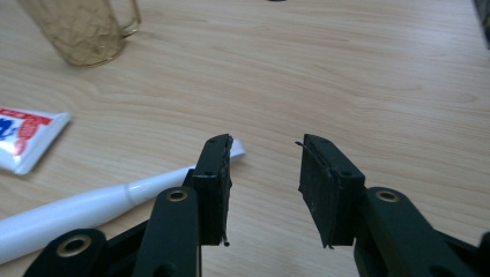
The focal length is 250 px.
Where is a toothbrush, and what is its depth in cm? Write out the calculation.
Position in the image: (31, 227)
Edge pixels: (88, 192), (101, 224)
Size in the image = sqrt((101 - 88)^2 + (224 - 192)^2) = 35 px
Actual size: about 2.3 cm
Depth = focal length * actual size / size in the image = 250 * 2.3 / 35 = 16.4 cm
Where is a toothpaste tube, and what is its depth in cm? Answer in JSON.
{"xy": [31, 128], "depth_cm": 20.1}
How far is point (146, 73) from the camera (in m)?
0.265
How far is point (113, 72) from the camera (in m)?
0.269
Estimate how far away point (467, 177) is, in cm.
17.2
